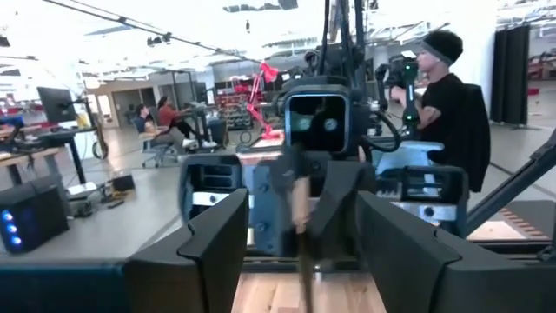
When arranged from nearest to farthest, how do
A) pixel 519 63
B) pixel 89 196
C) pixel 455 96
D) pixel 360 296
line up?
pixel 360 296 → pixel 455 96 → pixel 89 196 → pixel 519 63

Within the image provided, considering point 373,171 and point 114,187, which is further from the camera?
point 114,187

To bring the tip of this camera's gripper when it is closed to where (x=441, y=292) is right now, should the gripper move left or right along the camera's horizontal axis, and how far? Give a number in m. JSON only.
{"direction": "right", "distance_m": 0.024}

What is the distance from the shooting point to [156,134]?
502.2 centimetres

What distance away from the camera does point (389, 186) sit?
7.43 inches

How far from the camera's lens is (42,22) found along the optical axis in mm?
4125

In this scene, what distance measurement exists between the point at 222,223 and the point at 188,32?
5.512 m

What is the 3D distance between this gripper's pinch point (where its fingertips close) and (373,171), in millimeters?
79

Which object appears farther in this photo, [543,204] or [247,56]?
[247,56]

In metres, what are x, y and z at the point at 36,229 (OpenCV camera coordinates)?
(-2.300, 0.665, 2.627)

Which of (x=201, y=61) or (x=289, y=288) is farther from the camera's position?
(x=201, y=61)

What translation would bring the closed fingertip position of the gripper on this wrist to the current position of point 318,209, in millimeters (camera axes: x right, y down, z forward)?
(9, 6, 30)

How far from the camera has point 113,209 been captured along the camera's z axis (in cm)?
336.3

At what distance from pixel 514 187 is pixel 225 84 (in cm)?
518.9

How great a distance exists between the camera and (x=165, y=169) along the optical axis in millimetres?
4819

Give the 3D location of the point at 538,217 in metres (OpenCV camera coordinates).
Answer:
(2.070, 0.473, 2.229)

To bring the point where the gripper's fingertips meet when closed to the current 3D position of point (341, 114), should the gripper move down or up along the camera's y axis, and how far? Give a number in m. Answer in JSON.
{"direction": "up", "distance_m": 0.050}

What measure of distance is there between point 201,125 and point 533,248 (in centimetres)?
525.4

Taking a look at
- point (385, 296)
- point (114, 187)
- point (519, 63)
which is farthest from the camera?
point (519, 63)

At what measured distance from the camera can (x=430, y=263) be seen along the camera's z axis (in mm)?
62

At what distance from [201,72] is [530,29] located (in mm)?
5422

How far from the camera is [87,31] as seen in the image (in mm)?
4592

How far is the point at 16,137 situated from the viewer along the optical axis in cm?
305.7

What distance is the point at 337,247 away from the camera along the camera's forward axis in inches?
5.60

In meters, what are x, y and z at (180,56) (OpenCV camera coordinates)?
(-1.783, -1.838, 5.024)

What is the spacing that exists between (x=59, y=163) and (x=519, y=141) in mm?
5976

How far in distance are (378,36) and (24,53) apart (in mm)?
5414
